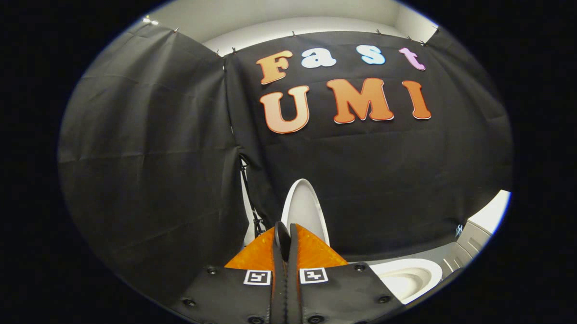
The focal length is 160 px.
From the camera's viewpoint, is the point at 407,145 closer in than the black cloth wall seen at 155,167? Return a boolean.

False

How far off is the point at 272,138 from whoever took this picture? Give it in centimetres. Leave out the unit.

111

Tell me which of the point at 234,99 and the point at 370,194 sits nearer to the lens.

point at 370,194

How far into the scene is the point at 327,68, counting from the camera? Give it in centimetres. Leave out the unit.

88

